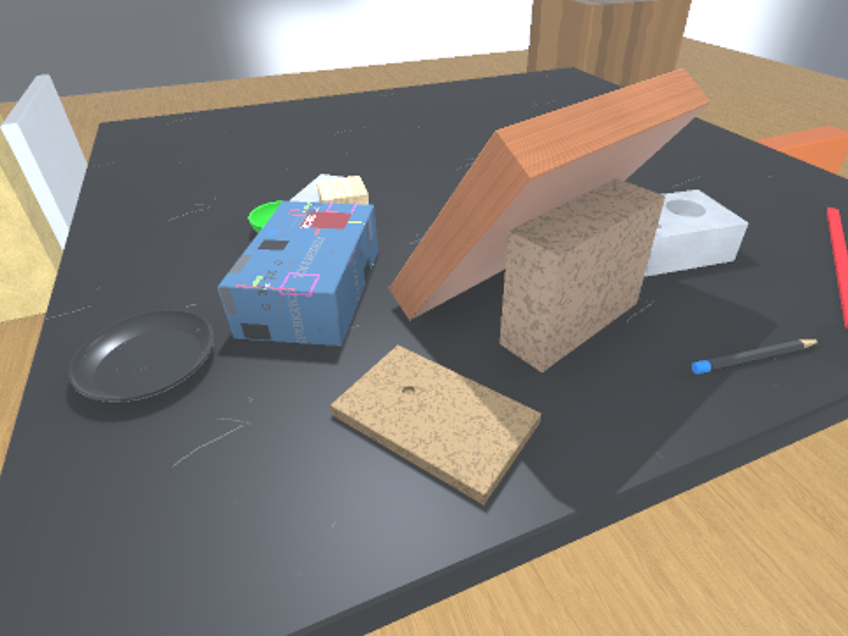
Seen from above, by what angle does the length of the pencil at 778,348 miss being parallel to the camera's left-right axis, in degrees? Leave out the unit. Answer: 14
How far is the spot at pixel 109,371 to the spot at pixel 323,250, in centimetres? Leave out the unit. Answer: 16
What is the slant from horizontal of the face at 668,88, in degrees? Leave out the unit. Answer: 34
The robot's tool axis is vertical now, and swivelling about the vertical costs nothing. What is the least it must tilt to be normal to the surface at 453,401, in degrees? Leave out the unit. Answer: 0
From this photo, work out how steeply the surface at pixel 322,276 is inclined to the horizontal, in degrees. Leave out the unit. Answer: 0
